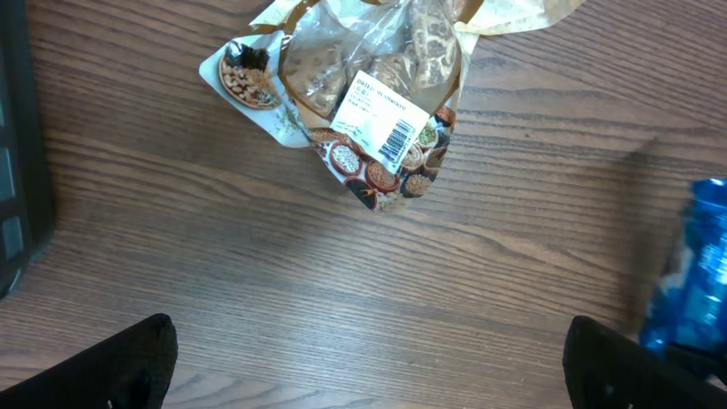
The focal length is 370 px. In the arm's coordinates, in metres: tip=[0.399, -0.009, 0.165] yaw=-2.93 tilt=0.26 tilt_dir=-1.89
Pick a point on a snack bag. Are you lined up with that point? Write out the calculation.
Snack bag: pixel (342, 72)
Going straight down, the gripper lands at: (331, 195)
Gap right in the picture ≈ 0.005 m
Gap up in the picture ≈ 0.079 m
Picture right, in the arm's axes = (cos(yaw), sin(yaw)) = (cos(-2.93), sin(-2.93)) = (-0.978, -0.210)
Picture up, in the arm's axes = (-sin(yaw), cos(yaw)) = (0.210, -0.978)
Move = gap right × picture right + gap up × picture up = 0.005 × (-0.978, -0.210) + 0.079 × (0.210, -0.978) = (0.012, -0.078) m
Goal = tip + move = (0.399, -0.009) + (0.012, -0.078) = (0.411, -0.087) m
Length of the move = √(0.012² + (-0.078)²) = 0.079 m
Lined up (within 0.02 m)? 0.079 ≥ 0.02, so no
